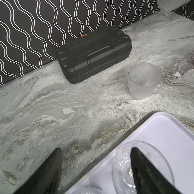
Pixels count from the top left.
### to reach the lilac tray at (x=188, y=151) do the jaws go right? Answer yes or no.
yes

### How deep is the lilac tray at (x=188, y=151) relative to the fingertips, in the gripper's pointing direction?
About 9 centimetres.

